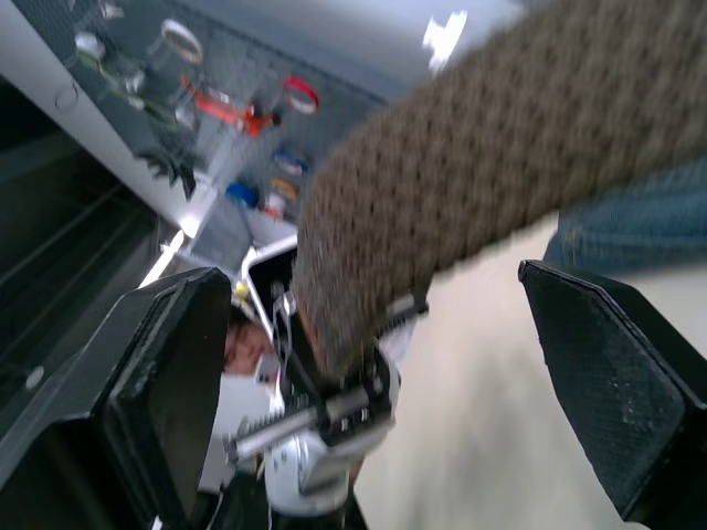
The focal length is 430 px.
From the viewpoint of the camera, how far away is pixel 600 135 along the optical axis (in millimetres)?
65

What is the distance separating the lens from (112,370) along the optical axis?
58mm

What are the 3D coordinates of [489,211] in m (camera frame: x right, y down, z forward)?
(0.024, -0.008, 0.074)

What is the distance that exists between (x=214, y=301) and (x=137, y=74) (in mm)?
1152

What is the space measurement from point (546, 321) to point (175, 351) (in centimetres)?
7.4

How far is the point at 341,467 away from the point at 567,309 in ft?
0.751

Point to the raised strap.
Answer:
(464, 166)

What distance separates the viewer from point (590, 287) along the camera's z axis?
0.075m

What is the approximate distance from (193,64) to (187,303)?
1.045 m

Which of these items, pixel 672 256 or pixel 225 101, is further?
pixel 225 101

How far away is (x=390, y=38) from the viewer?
87.6 centimetres

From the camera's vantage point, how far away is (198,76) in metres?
0.990

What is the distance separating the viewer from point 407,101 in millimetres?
81

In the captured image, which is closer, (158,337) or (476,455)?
(158,337)

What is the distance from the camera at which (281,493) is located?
27.9 centimetres

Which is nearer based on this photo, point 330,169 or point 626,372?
point 626,372

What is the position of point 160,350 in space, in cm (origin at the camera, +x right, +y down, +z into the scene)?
(-2.7, 1.3, 6.2)

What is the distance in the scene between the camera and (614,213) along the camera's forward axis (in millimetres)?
289
